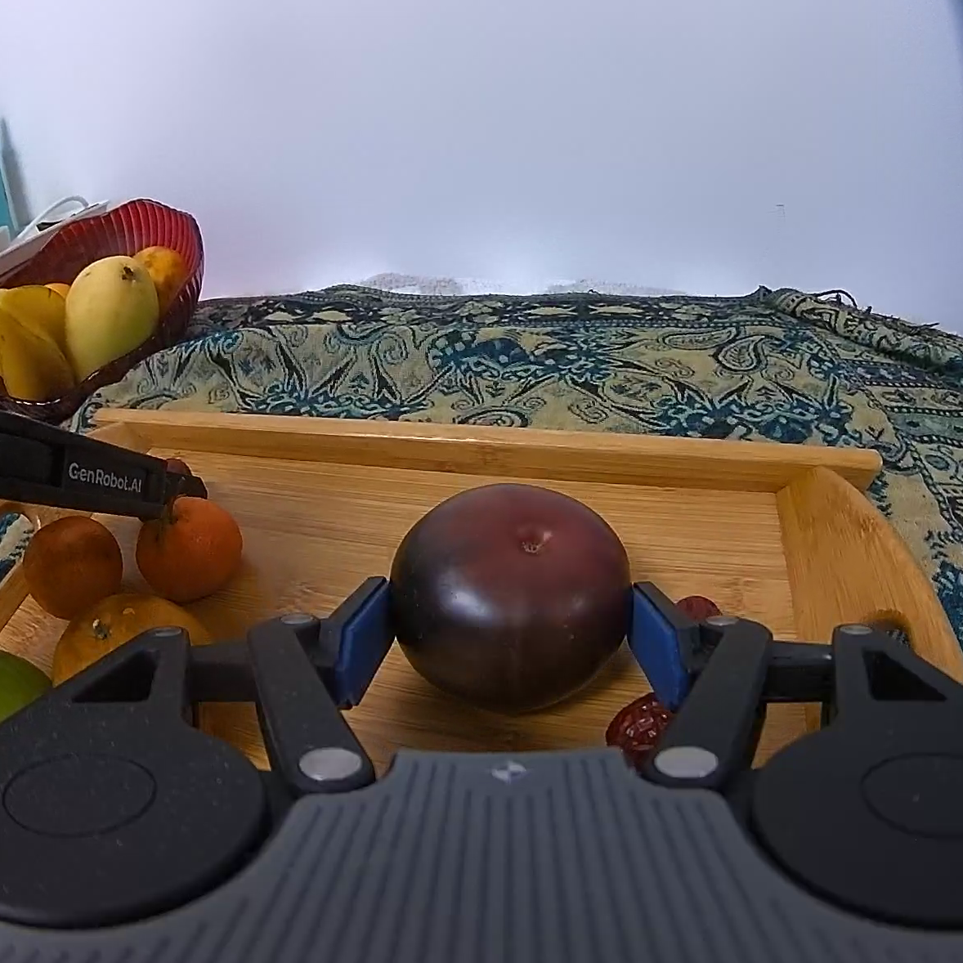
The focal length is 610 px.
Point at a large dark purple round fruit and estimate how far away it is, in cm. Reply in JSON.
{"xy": [509, 594], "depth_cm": 12.4}
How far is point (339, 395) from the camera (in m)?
0.333
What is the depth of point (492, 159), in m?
0.491
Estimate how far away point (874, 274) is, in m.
0.475
